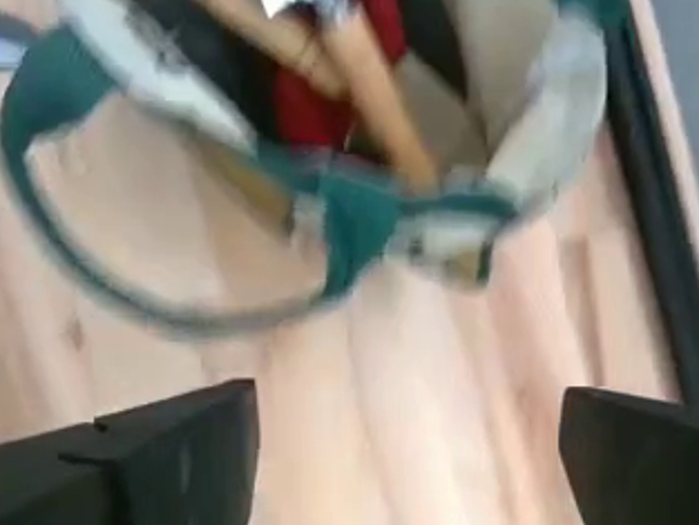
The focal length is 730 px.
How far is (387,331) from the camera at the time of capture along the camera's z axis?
0.37 meters

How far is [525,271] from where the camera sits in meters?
0.39

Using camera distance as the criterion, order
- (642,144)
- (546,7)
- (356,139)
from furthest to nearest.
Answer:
1. (642,144)
2. (356,139)
3. (546,7)

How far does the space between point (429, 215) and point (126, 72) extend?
92 millimetres

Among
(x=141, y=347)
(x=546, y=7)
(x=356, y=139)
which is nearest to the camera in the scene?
(x=546, y=7)

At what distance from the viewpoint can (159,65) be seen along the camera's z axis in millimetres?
195

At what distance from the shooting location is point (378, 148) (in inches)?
11.12

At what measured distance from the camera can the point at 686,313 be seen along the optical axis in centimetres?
39.5

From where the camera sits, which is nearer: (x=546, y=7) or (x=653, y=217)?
(x=546, y=7)

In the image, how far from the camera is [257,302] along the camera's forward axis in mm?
362

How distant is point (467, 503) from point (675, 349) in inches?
5.67

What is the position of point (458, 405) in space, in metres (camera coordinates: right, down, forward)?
(0.058, 0.076, 0.380)

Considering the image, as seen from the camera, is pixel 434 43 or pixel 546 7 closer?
pixel 546 7

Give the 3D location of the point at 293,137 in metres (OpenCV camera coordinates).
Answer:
(-0.022, -0.049, 0.288)

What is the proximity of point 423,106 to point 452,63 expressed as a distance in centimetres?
2.0

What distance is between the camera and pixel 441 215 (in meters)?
0.21

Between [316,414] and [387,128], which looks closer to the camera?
[387,128]

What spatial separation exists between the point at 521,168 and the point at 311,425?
7.71 inches

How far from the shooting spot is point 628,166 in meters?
0.40

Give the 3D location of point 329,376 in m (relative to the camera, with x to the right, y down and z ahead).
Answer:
(-0.010, 0.058, 0.367)

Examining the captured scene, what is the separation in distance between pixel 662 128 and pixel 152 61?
30.0 cm

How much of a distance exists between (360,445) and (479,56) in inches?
7.78

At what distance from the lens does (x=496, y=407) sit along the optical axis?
384mm
